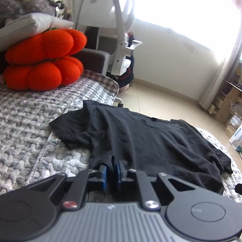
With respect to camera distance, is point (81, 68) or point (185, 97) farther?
point (185, 97)

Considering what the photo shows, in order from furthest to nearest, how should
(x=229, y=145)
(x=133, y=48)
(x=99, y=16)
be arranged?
(x=229, y=145) > (x=133, y=48) > (x=99, y=16)

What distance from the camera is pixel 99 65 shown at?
2.166 ft

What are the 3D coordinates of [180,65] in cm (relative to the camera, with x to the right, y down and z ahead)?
(93.9, -88.2, 193.3)

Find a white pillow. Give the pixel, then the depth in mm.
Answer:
(25, 27), 286 mm

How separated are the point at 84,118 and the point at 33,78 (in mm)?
256

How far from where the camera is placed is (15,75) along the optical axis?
1.198 ft

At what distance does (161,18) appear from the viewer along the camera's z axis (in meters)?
1.609

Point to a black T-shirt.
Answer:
(149, 141)

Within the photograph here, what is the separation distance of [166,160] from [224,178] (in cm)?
19.3

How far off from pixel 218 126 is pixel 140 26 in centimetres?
187.3

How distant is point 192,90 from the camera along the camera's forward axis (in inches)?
82.53

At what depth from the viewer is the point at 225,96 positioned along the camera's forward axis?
5.764 feet

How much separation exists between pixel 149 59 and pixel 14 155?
2.107 metres

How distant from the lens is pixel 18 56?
13.39 inches

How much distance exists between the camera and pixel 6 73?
14.91 inches

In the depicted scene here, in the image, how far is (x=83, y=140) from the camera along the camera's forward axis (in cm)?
24.6

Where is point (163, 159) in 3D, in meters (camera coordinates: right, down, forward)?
(0.091, 0.079, 0.277)

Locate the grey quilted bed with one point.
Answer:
[10,141]

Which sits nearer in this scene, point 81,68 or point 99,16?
point 81,68
